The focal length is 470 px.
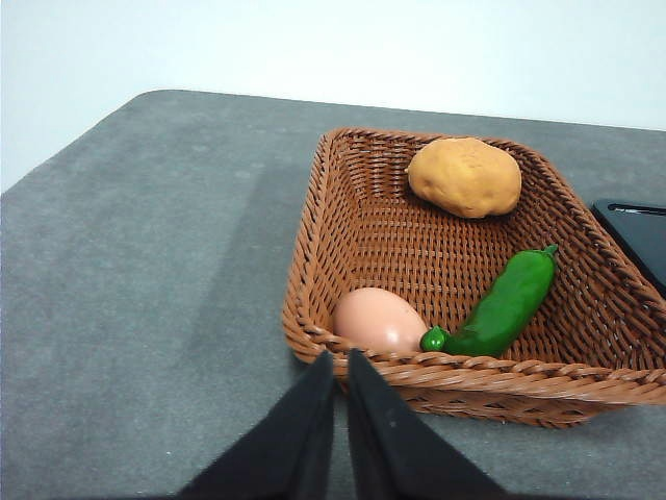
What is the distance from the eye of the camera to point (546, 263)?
311 millimetres

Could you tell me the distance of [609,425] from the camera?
263 millimetres

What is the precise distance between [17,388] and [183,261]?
134mm

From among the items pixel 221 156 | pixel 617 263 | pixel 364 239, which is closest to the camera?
pixel 617 263

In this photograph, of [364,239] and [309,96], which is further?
[309,96]

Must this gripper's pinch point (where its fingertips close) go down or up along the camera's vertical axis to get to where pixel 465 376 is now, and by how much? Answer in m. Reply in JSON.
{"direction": "down", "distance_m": 0.025}

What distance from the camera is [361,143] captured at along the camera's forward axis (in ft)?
1.44

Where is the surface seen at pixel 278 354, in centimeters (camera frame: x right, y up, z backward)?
(-3.8, -6.3, -28.5)

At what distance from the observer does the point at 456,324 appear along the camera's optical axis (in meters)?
0.31

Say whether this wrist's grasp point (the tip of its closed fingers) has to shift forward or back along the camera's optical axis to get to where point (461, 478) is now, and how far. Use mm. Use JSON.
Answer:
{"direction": "back", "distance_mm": 54}

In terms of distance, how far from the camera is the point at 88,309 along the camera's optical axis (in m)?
0.30

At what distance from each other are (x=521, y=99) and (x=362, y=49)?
258 mm

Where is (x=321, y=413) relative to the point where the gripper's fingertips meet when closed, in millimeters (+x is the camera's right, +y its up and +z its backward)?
(-5, -2, 31)

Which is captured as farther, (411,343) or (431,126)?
(431,126)

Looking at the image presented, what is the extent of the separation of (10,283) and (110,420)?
0.479 feet

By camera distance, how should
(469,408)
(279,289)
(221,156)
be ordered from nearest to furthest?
1. (469,408)
2. (279,289)
3. (221,156)

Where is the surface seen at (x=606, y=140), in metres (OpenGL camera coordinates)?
(0.383, 0.160, -0.686)

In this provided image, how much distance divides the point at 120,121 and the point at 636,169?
64.8 cm

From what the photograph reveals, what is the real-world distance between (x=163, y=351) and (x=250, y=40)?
21.28 inches

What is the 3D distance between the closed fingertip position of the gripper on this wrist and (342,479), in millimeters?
127

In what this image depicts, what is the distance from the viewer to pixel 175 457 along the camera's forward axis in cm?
22.4

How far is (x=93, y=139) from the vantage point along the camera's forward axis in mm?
535

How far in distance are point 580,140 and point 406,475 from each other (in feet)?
2.35

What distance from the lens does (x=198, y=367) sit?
0.891 ft

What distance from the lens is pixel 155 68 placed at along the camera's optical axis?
27.61 inches

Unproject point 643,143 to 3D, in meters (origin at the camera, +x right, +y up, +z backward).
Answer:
(0.440, 0.156, -0.691)
